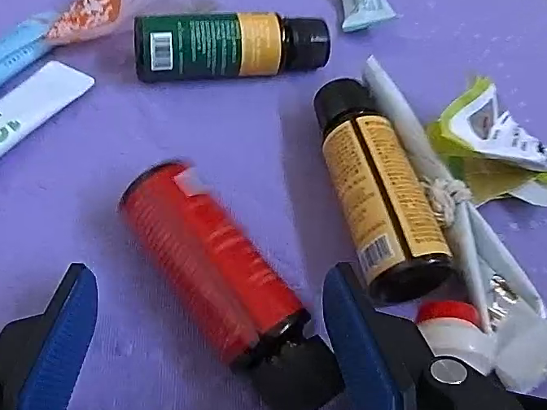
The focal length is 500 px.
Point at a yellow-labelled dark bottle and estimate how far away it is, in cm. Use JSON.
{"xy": [382, 185], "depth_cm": 12.8}
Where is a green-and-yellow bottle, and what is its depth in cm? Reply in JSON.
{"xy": [227, 44], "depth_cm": 16.7}
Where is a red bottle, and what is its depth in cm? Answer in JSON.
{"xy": [210, 267], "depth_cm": 11.2}
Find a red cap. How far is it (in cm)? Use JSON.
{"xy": [448, 312], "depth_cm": 10.7}
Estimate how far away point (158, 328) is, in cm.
12.2
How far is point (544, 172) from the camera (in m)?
0.144
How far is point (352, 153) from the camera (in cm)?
13.8
